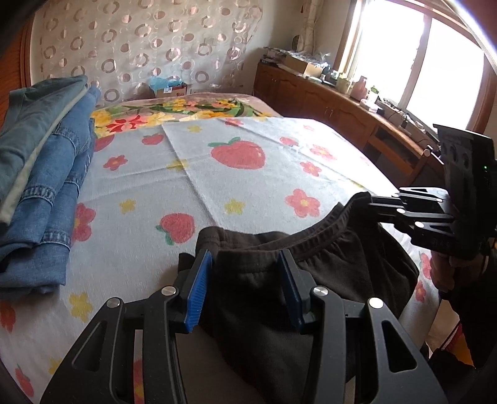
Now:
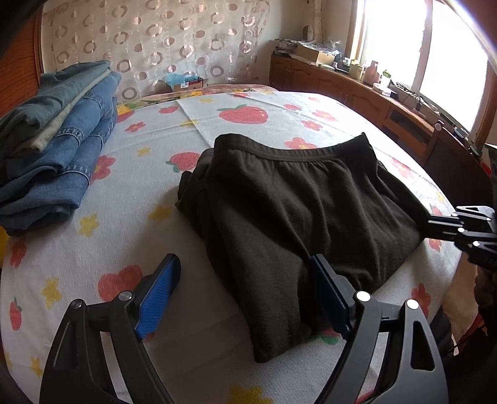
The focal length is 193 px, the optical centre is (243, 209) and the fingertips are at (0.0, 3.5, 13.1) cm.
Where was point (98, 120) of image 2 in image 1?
[72, 162]
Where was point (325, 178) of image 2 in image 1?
[340, 264]
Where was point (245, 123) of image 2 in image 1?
[241, 167]
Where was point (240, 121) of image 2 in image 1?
[235, 165]
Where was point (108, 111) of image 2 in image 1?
[84, 145]
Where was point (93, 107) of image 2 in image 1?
[64, 150]
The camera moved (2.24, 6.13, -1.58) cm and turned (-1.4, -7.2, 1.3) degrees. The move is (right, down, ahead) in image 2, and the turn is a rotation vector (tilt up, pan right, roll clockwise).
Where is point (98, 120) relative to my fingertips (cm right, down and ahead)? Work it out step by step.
In image 1: (72, 162)
Lens distortion: too large to triangulate
Estimated depth ≈ 16.1 cm
Right of the camera ≈ -17.2 cm
Down from the camera ≈ -10.6 cm
From the fingertips = (right, down, depth) − fingertips = (-17.2, -10.6, 16.1) − (0.0, 3.5, 13.1) = (-17.2, -14.1, 3.0) cm
Between the fingers? no
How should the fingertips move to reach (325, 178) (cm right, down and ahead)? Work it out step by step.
In image 1: (340, 264)
Lens distortion: too large to triangulate
Estimated depth ≈ 14.1 cm
Right of the camera ≈ 6.4 cm
Down from the camera ≈ -2.4 cm
From the fingertips = (right, down, depth) − fingertips = (6.4, -2.4, 14.1) − (0.0, 3.5, 13.1) = (6.4, -5.9, 1.0) cm
Between the fingers? no
